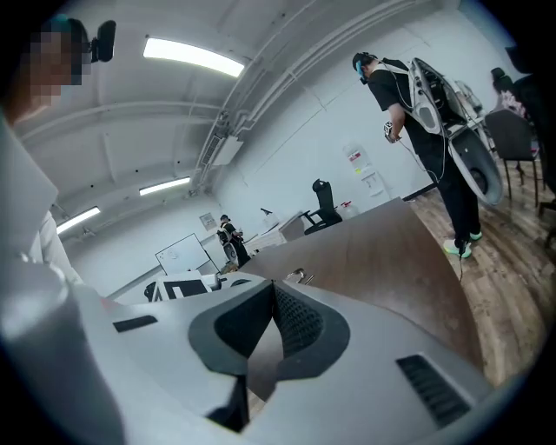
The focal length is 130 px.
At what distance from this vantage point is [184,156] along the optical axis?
2746mm

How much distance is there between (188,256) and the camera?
3.246 m

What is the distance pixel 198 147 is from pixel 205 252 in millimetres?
2923

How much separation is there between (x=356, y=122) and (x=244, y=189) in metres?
2.999

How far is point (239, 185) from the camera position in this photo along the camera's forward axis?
365.6cm

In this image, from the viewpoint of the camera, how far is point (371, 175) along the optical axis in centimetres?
163.5

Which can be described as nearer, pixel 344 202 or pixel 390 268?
pixel 390 268

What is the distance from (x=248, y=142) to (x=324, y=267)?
333.0cm

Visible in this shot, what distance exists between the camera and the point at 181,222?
3615 mm

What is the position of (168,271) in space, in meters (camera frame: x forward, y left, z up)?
(2.772, 2.758, -1.374)

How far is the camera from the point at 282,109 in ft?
7.104

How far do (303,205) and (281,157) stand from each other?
3.650 ft

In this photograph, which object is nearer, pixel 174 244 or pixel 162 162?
pixel 162 162

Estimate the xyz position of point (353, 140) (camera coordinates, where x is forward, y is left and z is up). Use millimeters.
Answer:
(1729, -1247, 1251)

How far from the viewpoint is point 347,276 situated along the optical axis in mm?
330

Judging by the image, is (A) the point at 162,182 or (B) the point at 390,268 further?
(A) the point at 162,182

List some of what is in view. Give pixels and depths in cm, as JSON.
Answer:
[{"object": "whiteboard", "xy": [184, 253], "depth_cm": 321.4}]

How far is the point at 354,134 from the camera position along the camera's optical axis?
5.504 ft
